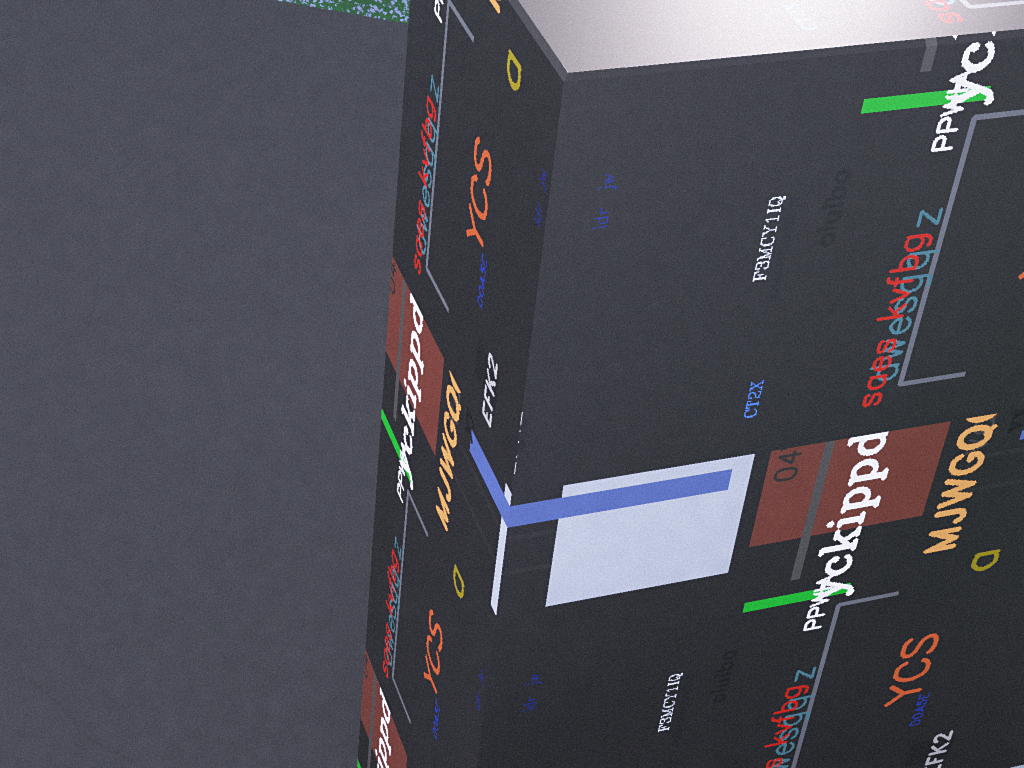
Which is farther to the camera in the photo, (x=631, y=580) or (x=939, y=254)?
(x=631, y=580)

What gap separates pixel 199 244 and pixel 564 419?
0.339 m

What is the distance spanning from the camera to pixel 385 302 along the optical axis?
593 mm

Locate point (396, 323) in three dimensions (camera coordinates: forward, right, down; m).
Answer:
(0.341, -0.020, -0.010)

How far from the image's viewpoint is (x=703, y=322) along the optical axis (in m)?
0.284

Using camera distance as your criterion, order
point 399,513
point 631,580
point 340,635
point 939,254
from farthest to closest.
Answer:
point 340,635 > point 399,513 > point 631,580 > point 939,254

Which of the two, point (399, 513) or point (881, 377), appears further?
point (399, 513)

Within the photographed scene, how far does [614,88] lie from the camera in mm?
253

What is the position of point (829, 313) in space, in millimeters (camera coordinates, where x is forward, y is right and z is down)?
(292, 47, -10)

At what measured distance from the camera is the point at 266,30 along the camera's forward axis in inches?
28.02

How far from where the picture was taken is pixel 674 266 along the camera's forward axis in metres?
0.276

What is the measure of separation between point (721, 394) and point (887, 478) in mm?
41

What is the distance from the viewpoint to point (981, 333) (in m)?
0.306

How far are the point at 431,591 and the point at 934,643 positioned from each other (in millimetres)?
90

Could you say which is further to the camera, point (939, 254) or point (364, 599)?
point (364, 599)

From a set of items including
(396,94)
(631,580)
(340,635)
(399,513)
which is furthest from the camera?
(396,94)

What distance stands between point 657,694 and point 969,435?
68 millimetres

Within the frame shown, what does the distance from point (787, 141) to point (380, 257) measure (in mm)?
351

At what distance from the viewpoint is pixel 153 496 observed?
51.8 centimetres

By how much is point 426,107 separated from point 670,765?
0.410ft

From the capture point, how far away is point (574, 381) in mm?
283

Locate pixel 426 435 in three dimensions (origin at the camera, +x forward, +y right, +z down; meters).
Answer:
(0.333, -0.014, 0.009)

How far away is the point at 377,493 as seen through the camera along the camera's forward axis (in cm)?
37.0
